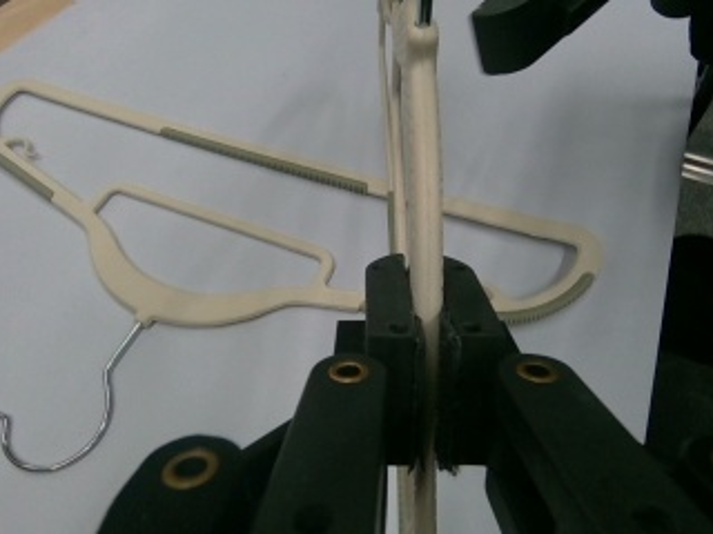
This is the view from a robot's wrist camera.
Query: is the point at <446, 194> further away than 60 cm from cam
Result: No.
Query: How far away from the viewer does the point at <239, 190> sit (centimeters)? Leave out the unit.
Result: 29.5
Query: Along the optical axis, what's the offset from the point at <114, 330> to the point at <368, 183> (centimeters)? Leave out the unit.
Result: 4.3
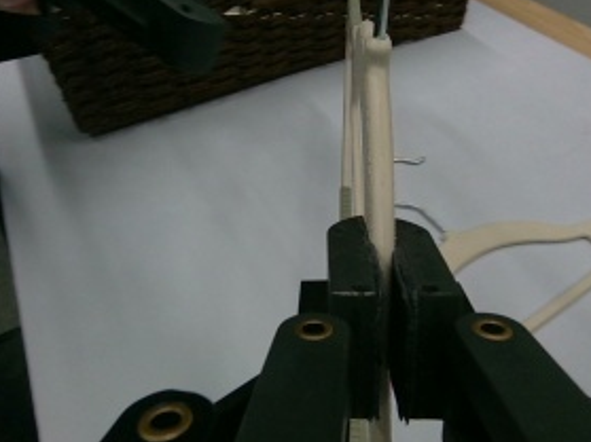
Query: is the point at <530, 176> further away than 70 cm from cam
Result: No.
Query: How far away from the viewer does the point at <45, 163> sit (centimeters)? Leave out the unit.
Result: 35.6
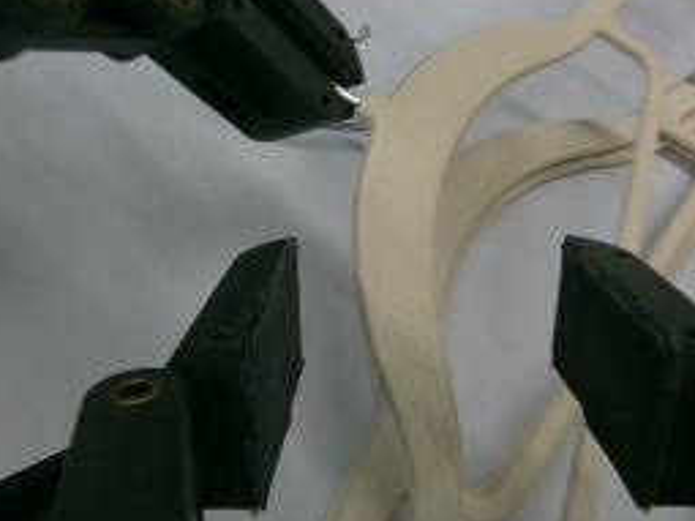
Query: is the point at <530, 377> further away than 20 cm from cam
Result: No.
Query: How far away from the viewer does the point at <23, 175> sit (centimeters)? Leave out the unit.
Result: 18.2
